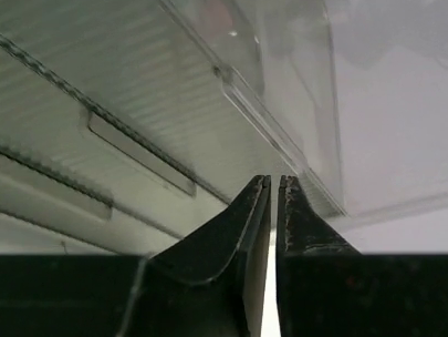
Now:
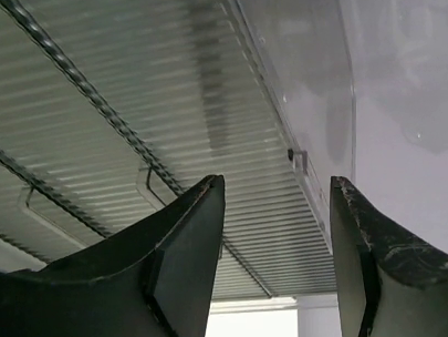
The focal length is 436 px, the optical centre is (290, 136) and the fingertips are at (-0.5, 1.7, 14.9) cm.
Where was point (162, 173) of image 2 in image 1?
[102, 113]
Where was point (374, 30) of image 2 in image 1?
out of view
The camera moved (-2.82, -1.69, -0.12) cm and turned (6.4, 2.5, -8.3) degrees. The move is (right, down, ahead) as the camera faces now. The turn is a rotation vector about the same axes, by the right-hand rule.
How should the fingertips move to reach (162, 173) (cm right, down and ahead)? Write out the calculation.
Match in image 1: (102, 113)
Lens distortion: small
Corrected for the turn = (102, 113) rotated by (-6.4, -2.5, 8.3) degrees = (82, 133)
Shift in x = 82 - 162 = -80 px
Pixels from centre = 82 - 290 = -208 px
Depth = (focal length * move right - pixels from centre * move ahead) / shift = (436 * (-2.82) - (-208) * (-0.12)) / (-80) = (-1229.52 - 24.96) / (-80) = -1254.48 / (-80) = 15.7 cm
Right of the camera = (x - centre x) * depth / focal length = (162 - 290) * 15.7 / 436 = -4.6 cm
Down from the camera = (y - centre y) * depth / focal length = (173 - 136) * 15.7 / 436 = 1.3 cm
Offset = (right, down, depth) - fingertips = (-4.6, 1.3, 15.7) - (-0.5, 1.7, 14.9) = (-4.1, -0.4, 0.8) cm
Is that point where the fingertips would close? maybe
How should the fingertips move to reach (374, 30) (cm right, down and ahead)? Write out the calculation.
Match in image 1: out of view, so can't triangulate
Estimated depth: about 35.3 cm
Right of the camera = (x - centre x) * depth / focal length = (374 - 290) * 35.3 / 436 = 6.8 cm
Down from the camera = (y - centre y) * depth / focal length = (30 - 136) * 35.3 / 436 = -8.6 cm
Offset = (right, down, depth) - fingertips = (6.8, -8.6, 35.3) - (-0.5, 1.7, 14.9) = (7.3, -10.3, 20.4) cm
Is that point where the fingertips would close? no
